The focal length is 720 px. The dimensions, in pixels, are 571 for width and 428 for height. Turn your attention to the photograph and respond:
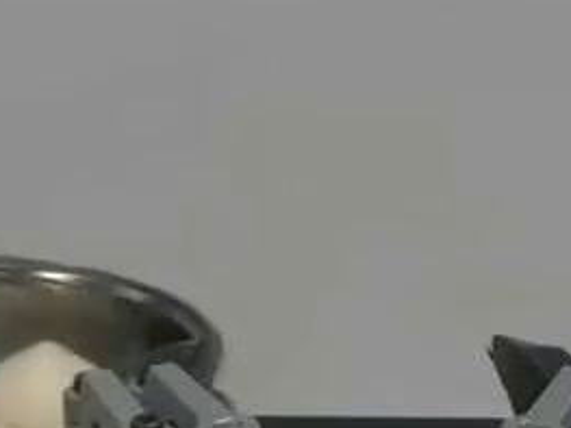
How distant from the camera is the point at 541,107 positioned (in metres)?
0.45

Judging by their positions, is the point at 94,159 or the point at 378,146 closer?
the point at 378,146

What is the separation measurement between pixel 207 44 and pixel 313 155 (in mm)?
144

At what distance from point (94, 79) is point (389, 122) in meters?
0.32

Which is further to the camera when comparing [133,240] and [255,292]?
[133,240]

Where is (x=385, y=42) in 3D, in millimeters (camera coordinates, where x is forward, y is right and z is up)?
(524, 74, 127)

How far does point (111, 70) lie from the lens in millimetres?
691

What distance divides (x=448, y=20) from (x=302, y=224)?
7.74 inches

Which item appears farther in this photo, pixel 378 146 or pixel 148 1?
pixel 148 1

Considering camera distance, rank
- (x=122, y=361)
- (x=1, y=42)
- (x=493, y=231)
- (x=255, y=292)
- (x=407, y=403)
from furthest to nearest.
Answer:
(x=1, y=42) → (x=255, y=292) → (x=407, y=403) → (x=493, y=231) → (x=122, y=361)

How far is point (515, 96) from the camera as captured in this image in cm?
46.5

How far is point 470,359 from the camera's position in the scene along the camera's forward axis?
0.50m

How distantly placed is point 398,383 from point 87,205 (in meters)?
0.36

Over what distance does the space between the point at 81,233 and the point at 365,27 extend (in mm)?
367

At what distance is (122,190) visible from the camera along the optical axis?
69.6 centimetres

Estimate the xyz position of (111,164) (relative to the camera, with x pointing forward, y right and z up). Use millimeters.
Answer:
(701, -166, 49)

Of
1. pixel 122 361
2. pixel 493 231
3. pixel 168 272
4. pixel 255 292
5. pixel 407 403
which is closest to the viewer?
pixel 122 361

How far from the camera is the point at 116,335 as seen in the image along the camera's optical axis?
443 millimetres

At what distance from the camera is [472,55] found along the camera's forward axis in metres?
0.48

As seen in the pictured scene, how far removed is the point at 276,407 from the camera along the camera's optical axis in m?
0.61

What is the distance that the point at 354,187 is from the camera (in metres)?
0.55

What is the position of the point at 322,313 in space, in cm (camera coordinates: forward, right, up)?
(57.1, 3.0, -7.8)

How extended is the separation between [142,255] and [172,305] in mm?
264
